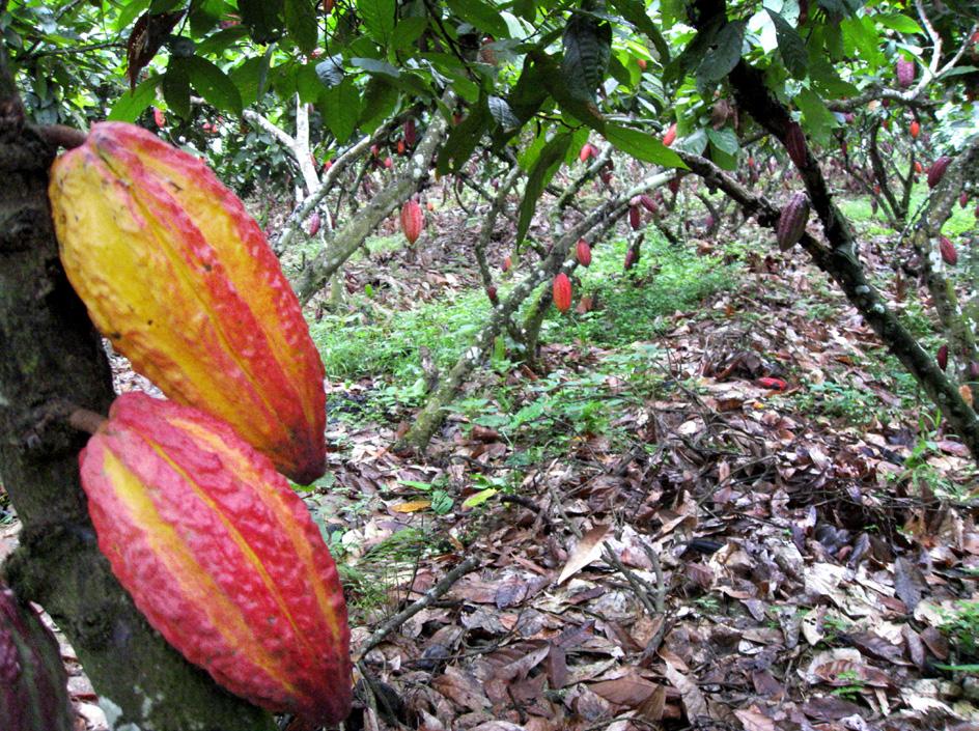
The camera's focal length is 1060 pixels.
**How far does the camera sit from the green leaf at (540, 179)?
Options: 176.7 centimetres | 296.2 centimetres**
176.7 centimetres

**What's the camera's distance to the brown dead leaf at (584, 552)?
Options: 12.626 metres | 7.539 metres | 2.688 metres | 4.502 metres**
2.688 metres

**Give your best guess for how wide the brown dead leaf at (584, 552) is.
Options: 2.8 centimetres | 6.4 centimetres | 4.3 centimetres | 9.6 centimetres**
6.4 centimetres

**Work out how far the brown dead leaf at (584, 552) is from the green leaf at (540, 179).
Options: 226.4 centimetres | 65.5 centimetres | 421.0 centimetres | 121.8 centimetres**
121.8 centimetres

